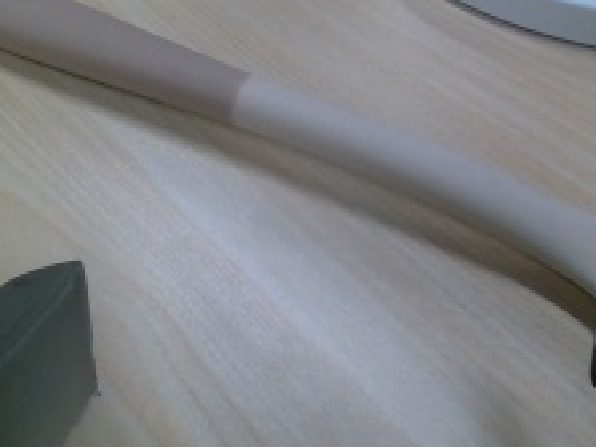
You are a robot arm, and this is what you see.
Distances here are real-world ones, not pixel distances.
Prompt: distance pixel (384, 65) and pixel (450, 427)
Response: 109 mm

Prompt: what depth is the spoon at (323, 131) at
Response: 149 mm

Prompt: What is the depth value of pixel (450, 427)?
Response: 120 mm

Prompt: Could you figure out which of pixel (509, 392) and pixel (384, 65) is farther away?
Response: pixel (384, 65)

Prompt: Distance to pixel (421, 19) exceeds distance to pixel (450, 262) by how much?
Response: 49 mm

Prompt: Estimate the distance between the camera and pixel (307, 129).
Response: 150 mm

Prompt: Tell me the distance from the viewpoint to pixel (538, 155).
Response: 159 mm

